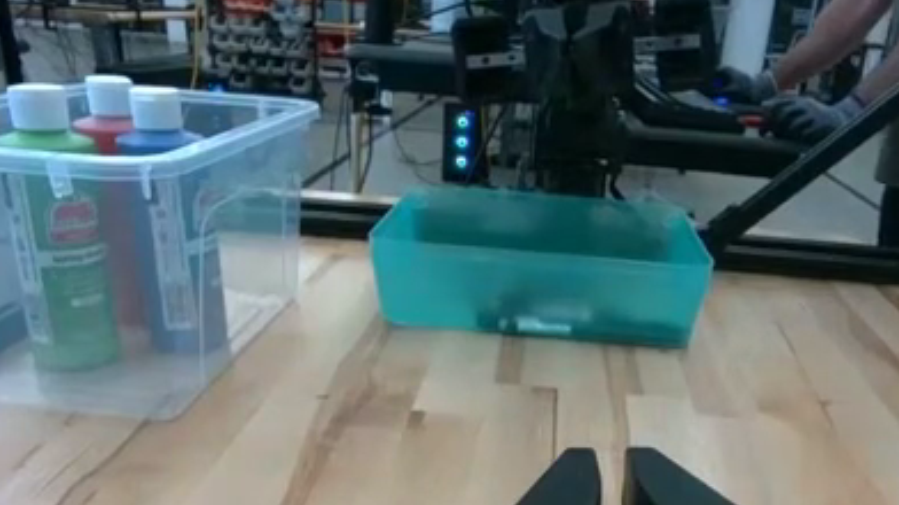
Aligning the TCP with the teal tray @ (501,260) requires a shift to the left.
Depth-wise, along the approach, the teal tray lies in front of the fingers by 43 centimeters.
